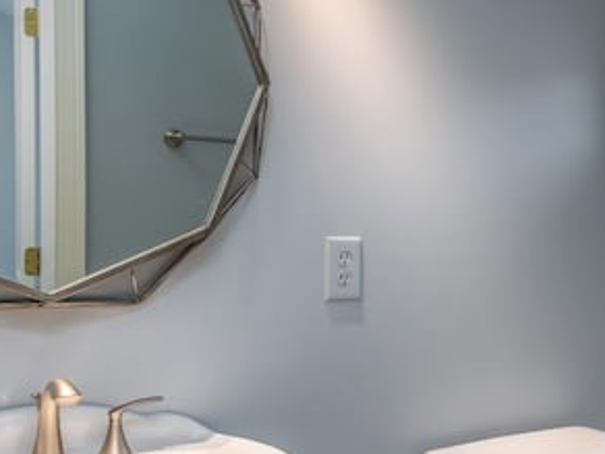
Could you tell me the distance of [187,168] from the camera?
1.29 meters

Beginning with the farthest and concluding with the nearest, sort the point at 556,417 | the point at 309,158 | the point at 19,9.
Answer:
the point at 556,417, the point at 309,158, the point at 19,9

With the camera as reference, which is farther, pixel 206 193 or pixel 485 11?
pixel 485 11

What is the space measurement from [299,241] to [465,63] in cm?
57

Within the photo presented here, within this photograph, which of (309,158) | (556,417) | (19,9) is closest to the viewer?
(19,9)

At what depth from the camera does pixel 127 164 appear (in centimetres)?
125

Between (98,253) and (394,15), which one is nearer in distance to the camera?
(98,253)

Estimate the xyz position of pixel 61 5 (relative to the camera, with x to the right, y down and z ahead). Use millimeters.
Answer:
(-379, -348, 1214)

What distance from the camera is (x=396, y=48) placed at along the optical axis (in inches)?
59.7

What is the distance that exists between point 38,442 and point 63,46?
612mm

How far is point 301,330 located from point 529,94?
0.79m

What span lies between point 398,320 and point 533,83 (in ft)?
2.16

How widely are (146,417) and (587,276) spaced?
3.70 ft

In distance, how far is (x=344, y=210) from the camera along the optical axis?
56.5 inches

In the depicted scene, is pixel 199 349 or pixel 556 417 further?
pixel 556 417

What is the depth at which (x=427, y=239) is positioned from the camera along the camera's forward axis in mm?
1529

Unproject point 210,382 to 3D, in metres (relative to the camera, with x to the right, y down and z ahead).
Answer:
(-0.16, 0.27, 1.28)

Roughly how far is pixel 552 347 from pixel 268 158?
843 mm

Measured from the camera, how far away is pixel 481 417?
158 cm

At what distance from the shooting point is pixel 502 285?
1.63m

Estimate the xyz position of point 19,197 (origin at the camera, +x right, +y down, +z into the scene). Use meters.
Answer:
(-0.43, -0.04, 1.16)

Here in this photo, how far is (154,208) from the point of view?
4.12 feet

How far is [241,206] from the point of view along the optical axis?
4.38 ft
